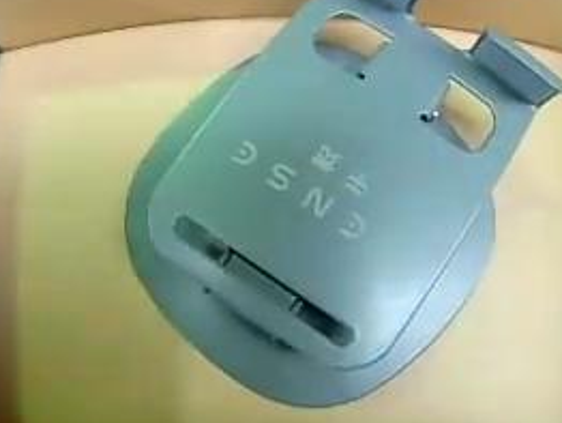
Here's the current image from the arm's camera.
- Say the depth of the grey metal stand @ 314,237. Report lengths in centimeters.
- 8.3 centimeters, roughly.
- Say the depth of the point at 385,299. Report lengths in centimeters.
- 8.2 centimeters, roughly.
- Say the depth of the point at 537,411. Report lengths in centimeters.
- 9.6 centimeters, roughly.
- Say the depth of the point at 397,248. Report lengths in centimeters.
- 8.3 centimeters, roughly.
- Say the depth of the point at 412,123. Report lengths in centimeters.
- 8.6 centimeters, roughly.
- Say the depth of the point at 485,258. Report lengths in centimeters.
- 10.0 centimeters, roughly.
